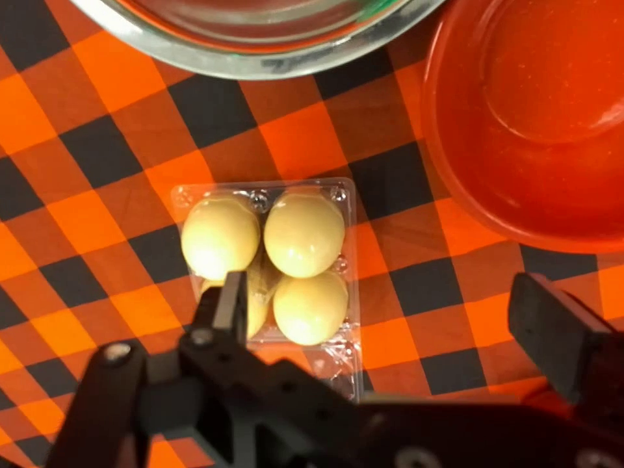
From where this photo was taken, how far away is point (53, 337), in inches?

15.0 inches

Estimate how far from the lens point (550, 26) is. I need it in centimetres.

23.9 centimetres

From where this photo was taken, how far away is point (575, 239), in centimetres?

23.7 centimetres

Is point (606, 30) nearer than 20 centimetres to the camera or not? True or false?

false

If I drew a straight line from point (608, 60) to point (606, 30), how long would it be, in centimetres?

1.5 centimetres

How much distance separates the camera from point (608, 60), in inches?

9.6 inches

